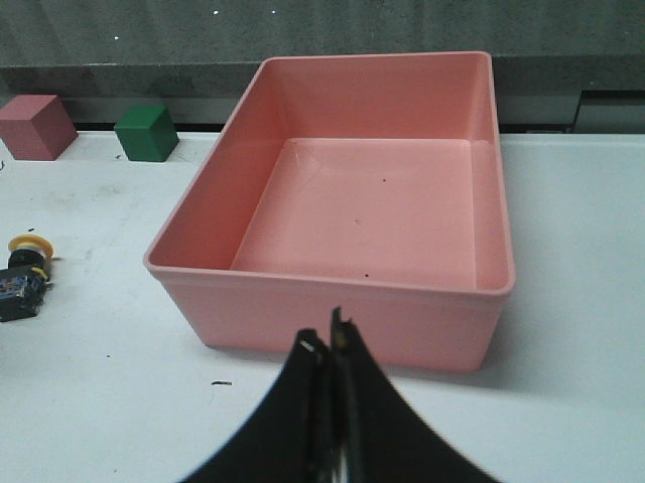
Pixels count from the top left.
[request] Which side edge of the image is the green cube at [146, 133] not nearer to than the pink cube at [36, 128], left or right?
[reply] Left.
[request] Suppose the left side of the image were blacked out. Would the green cube at [146, 133] be hidden?
[reply] Yes.
